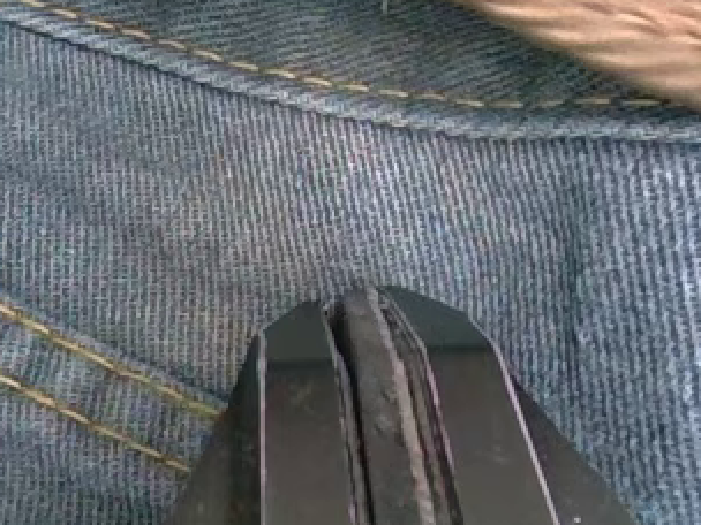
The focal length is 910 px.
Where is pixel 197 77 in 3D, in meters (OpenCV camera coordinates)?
(-0.018, -0.022, 0.105)

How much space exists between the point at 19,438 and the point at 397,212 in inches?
1.87

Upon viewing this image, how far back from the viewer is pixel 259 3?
0.344ft

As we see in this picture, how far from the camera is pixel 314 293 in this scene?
0.330 feet

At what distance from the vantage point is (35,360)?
95 millimetres

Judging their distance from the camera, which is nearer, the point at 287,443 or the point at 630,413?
the point at 287,443

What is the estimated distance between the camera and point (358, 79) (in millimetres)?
104

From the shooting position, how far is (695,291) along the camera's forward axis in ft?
0.30

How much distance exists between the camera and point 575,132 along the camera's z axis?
98 millimetres

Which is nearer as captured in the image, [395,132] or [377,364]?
[377,364]

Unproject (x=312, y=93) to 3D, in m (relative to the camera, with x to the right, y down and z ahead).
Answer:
(-0.005, -0.019, 0.104)

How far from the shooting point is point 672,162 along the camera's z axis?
9.3cm

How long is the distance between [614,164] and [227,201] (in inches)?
1.64

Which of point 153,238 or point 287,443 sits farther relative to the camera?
point 153,238

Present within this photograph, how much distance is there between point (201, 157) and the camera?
0.10 metres

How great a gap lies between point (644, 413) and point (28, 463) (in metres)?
0.06

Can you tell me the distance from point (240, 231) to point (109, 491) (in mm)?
31

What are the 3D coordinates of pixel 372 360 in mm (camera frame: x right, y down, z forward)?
(2, 9, 80)

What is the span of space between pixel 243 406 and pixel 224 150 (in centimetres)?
4.0

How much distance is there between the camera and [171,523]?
0.07 m
